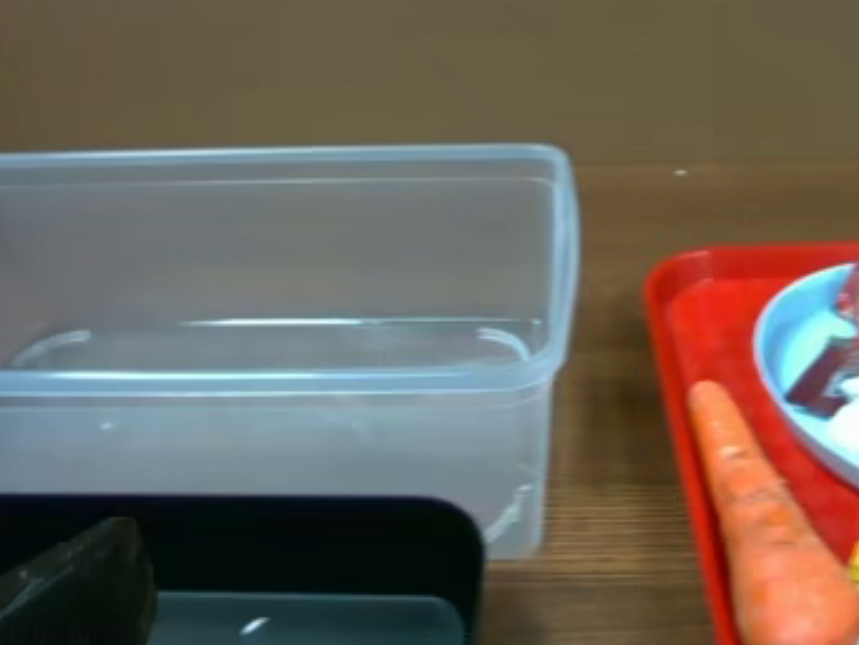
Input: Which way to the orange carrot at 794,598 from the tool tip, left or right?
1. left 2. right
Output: 2
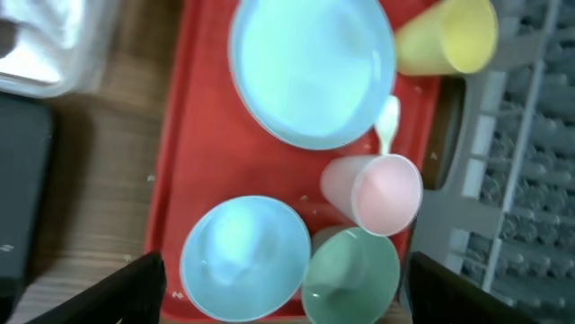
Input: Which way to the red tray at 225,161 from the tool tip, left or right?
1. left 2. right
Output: 1
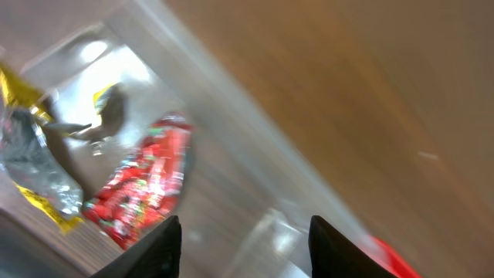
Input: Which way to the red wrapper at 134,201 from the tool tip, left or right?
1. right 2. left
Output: 2
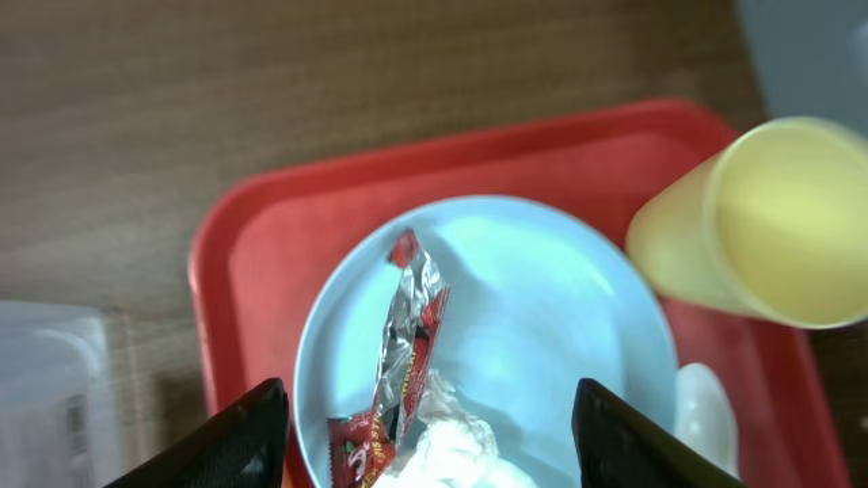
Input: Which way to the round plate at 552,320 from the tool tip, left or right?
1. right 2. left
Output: 1
